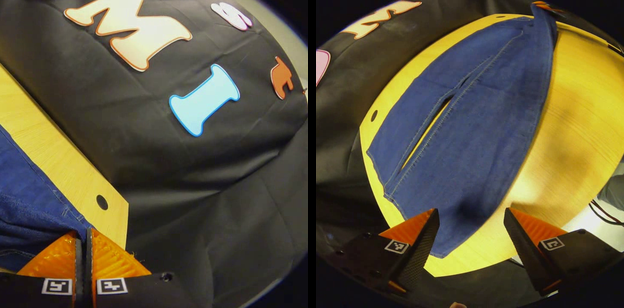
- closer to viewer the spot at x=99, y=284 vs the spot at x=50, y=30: the spot at x=99, y=284
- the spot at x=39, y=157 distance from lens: 36 centimetres
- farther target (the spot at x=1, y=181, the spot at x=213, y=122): the spot at x=213, y=122
